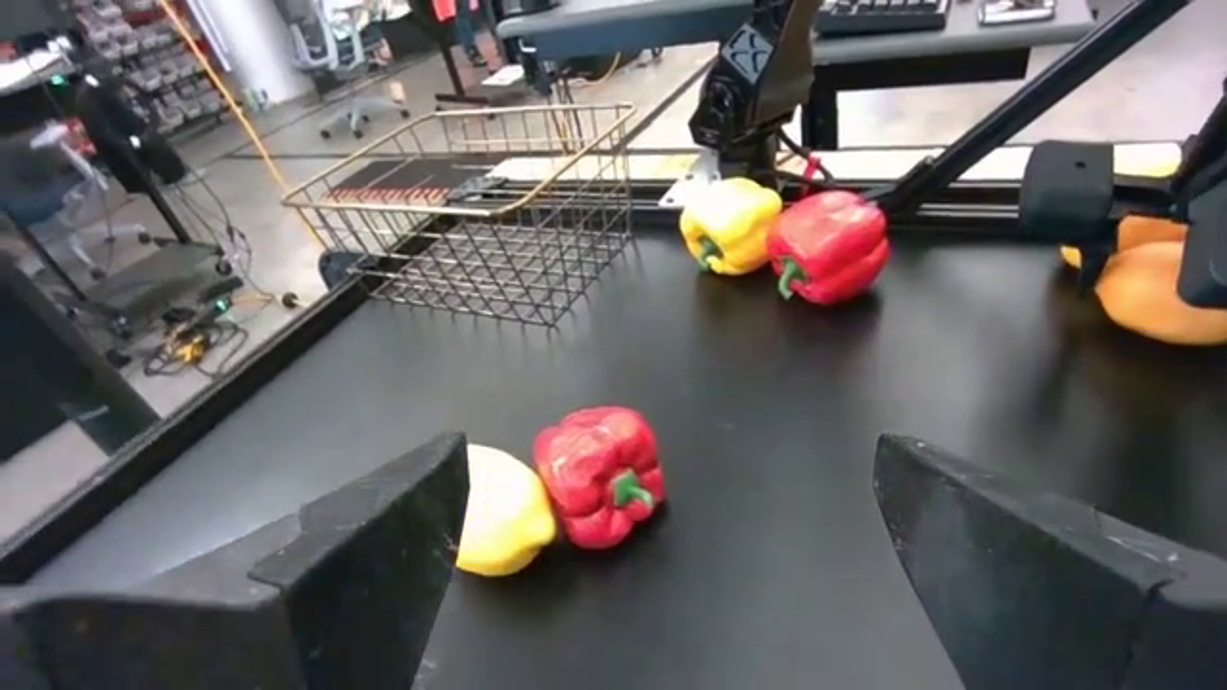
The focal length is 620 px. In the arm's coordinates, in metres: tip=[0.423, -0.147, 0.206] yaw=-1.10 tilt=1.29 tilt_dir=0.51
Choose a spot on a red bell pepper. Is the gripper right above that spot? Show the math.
Red bell pepper: at (599, 476)
Spot straight below the gripper: below the picture
Gap right in the picture ≈ -0.045 m
Gap up in the picture ≈ 0.146 m
Picture right, in the arm's axes = (cos(yaw), sin(yaw)) = (cos(-1.10), sin(-1.10)) = (0.454, -0.891)
Picture up, in the arm's axes = (-sin(yaw), cos(yaw)) = (0.891, 0.454)
Move = gap right * picture right + gap up * picture up = -0.045 * (0.454, -0.891) + 0.146 * (0.891, 0.454) = (0.110, 0.106) m
Target = tip + move = (0.423, -0.147) + (0.110, 0.106) = (0.533, -0.041) m
Distance to move = sqrt(0.110^2 + 0.106^2) = 0.153 m
Lined up (within 0.02 m)? 0.153 >= 0.02, so no
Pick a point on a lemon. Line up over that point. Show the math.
Lemon: at (503, 512)
Spot straight below the gripper: below the picture
Gap right in the picture ≈ -0.095 m
Gap up in the picture ≈ 0.133 m
Picture right, in the arm's axes = (cos(yaw), sin(yaw)) = (cos(-1.10), sin(-1.10)) = (0.454, -0.891)
Picture up, in the arm's axes = (-sin(yaw), cos(yaw)) = (0.891, 0.454)
Move = gap right * picture right + gap up * picture up = -0.095 * (0.454, -0.891) + 0.133 * (0.891, 0.454) = (0.075, 0.145) m
Target = tip + move = (0.423, -0.147) + (0.075, 0.145) = (0.498, -0.002) m
Distance to move = sqrt(0.075^2 + 0.145^2) = 0.163 m
Lined up before the move (within 0.02 m)? 0.163 >= 0.02, so no
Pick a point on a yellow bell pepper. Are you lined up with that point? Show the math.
Yellow bell pepper: at (729, 221)
Spot straight below the gripper: below the picture
Gap right in the picture ≈ 0.058 m
Gap up in the picture ≈ 0.386 m
Picture right, in the arm's axes = (cos(yaw), sin(yaw)) = (cos(-1.10), sin(-1.10)) = (0.454, -0.891)
Picture up, in the arm's axes = (-sin(yaw), cos(yaw)) = (0.891, 0.454)
Move = gap right * picture right + gap up * picture up = 0.058 * (0.454, -0.891) + 0.386 * (0.891, 0.454) = (0.370, 0.124) m
Target = tip + move = (0.423, -0.147) + (0.370, 0.124) = (0.793, -0.023) m
Distance to move = sqrt(0.370^2 + 0.124^2) = 0.390 m
Lined up (within 0.02 m)? 0.390 >= 0.02, so no
